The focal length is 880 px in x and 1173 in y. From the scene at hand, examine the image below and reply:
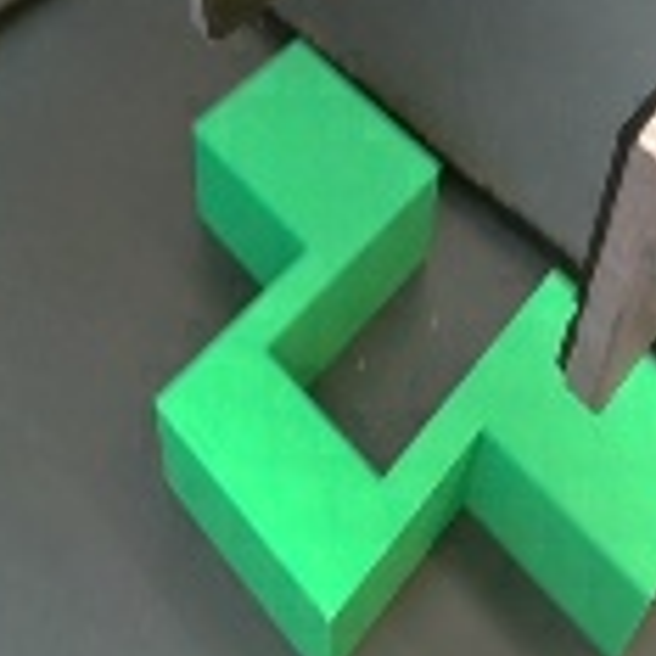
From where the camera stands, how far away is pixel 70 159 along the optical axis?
296mm

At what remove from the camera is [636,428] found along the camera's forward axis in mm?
220

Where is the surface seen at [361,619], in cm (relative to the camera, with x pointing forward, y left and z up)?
(21.5, -0.8, -5.4)

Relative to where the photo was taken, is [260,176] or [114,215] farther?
[114,215]

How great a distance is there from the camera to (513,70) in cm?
28.4

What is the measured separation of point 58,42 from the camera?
0.322 meters

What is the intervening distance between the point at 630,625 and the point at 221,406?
10.7 cm

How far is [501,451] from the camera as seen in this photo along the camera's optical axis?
21.7cm

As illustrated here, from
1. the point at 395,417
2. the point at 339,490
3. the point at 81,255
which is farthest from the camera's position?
the point at 81,255

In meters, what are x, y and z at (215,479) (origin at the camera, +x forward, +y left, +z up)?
(0.209, 0.026, -0.027)

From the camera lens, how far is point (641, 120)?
4.35 inches

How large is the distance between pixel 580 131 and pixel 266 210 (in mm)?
102

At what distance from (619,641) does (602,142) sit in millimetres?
117

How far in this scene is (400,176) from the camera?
0.258m

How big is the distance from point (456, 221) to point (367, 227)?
0.054m

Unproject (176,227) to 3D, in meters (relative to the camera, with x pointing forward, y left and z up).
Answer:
(0.284, 0.048, 0.024)

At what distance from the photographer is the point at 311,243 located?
0.802 ft

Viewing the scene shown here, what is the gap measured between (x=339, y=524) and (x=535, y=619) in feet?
0.200

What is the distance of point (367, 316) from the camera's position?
0.881 ft

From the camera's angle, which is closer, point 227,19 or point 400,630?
point 227,19

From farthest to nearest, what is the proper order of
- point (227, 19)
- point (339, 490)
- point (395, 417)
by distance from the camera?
point (395, 417)
point (339, 490)
point (227, 19)

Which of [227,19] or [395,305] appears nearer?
[227,19]

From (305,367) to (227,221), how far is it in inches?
1.84
